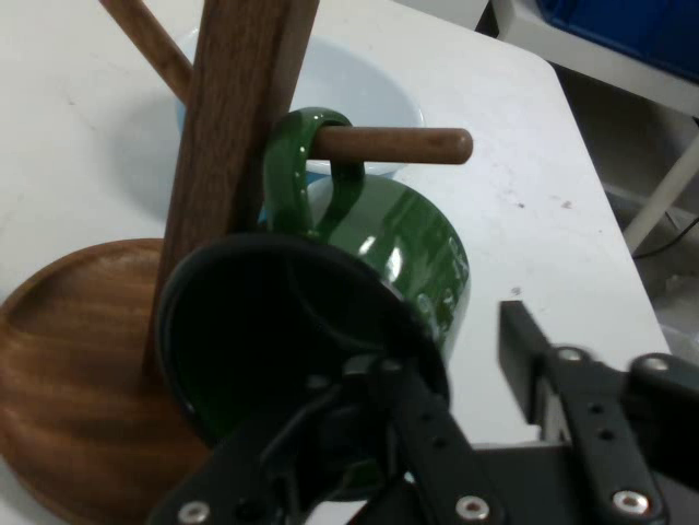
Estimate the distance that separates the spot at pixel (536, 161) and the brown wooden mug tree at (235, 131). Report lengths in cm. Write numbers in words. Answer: forty centimetres
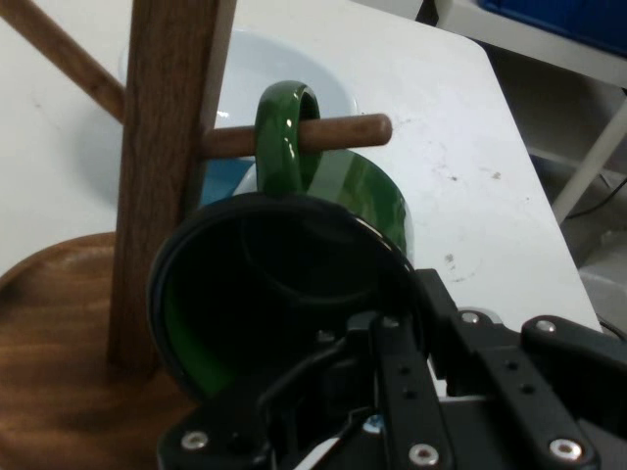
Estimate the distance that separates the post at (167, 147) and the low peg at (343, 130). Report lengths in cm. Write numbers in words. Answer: seven centimetres
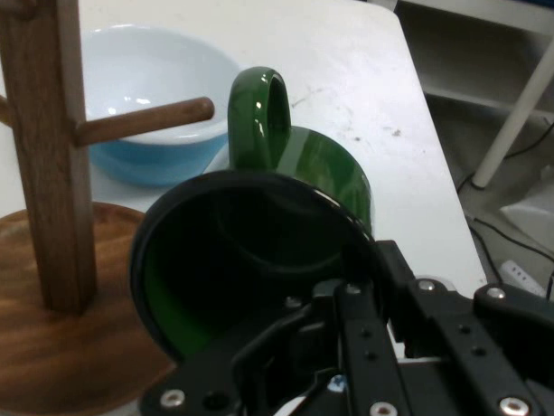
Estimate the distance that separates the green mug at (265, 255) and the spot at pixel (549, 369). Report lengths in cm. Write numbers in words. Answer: thirteen centimetres
